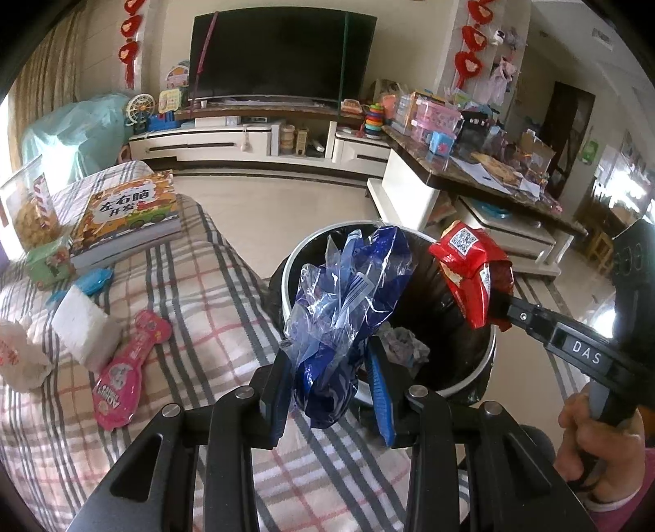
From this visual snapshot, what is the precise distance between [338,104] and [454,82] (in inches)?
34.35

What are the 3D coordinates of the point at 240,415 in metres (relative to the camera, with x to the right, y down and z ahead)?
(-0.027, 0.040, 0.064)

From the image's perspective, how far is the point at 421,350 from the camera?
0.894ft

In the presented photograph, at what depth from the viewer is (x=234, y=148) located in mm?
1352

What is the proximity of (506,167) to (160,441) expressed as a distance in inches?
55.88

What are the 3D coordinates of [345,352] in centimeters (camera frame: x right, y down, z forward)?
(0.6, 2.7, 9.6)

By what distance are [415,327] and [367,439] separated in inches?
7.47

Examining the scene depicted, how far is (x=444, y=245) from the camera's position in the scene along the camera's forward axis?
0.172m

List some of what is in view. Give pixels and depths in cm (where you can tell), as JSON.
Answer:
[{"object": "plaid-covered sofa", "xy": [196, 286], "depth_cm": 20.3}, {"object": "blue plastic wrapper", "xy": [348, 303], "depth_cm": 10.5}, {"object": "trash bin", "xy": [462, 368]}]

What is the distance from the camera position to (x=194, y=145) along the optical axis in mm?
1294

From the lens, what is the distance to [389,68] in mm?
1249

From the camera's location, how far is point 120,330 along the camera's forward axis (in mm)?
156

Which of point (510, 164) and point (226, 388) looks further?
point (510, 164)

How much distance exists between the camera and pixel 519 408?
2.108ft

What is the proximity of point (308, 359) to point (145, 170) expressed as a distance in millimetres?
560

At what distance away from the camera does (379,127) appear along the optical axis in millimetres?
1299

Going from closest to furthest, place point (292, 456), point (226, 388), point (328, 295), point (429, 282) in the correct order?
1. point (328, 295)
2. point (292, 456)
3. point (226, 388)
4. point (429, 282)

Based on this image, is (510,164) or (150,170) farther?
(510,164)
